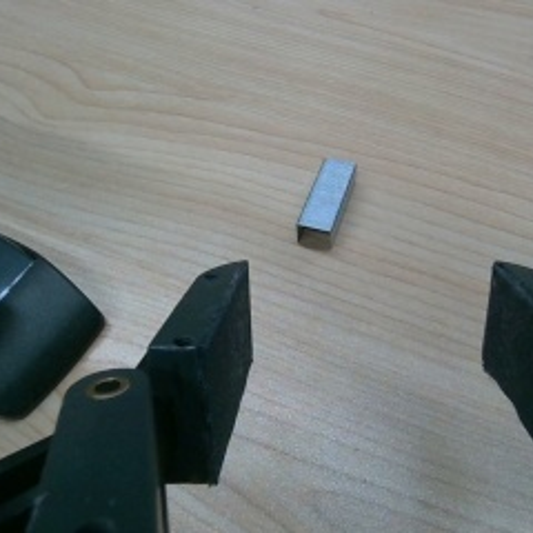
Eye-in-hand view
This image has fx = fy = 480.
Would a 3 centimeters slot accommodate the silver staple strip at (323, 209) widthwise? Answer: Yes.
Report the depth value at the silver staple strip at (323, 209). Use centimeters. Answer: ~16.7 centimeters.
